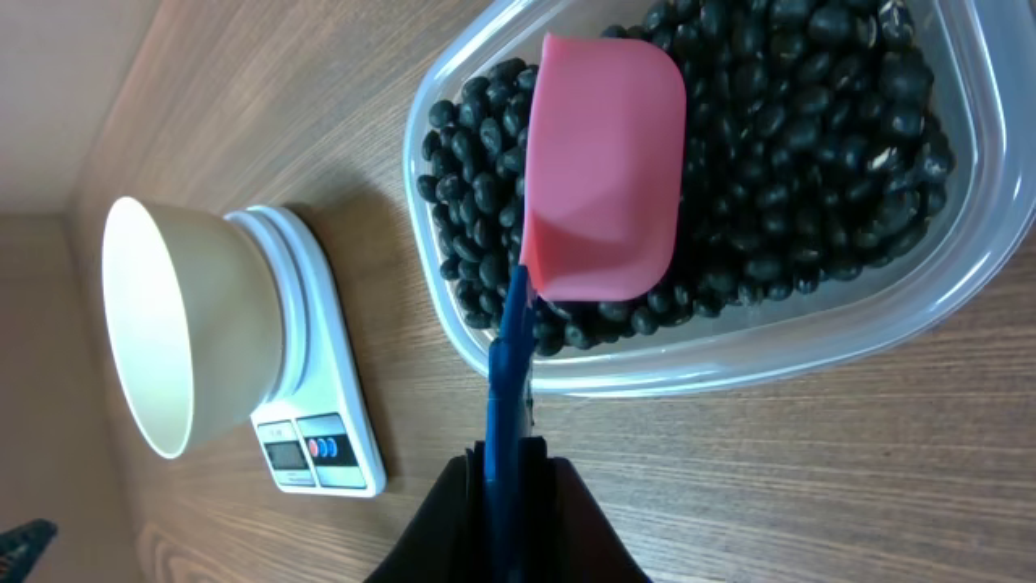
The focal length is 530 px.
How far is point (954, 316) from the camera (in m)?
0.15
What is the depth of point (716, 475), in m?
0.21
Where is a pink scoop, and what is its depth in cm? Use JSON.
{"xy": [609, 99], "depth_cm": 13.0}
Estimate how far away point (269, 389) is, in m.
0.34
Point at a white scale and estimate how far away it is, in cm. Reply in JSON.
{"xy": [311, 421], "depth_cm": 37.1}
